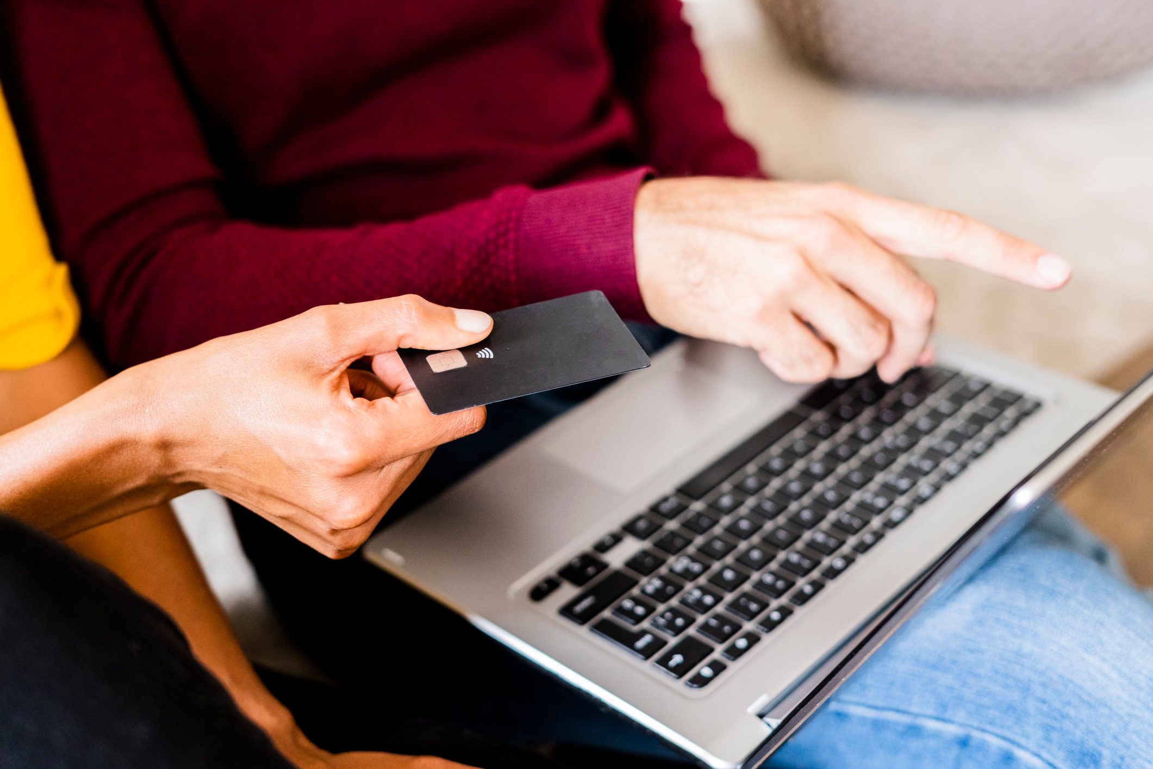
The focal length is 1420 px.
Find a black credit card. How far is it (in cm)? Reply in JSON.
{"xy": [528, 355], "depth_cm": 50.9}
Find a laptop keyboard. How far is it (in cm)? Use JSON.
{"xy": [782, 519], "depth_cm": 63.1}
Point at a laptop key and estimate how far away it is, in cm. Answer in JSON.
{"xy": [740, 456], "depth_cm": 66.9}
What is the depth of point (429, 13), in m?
0.709
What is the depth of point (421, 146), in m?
0.726
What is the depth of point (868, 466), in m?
0.664
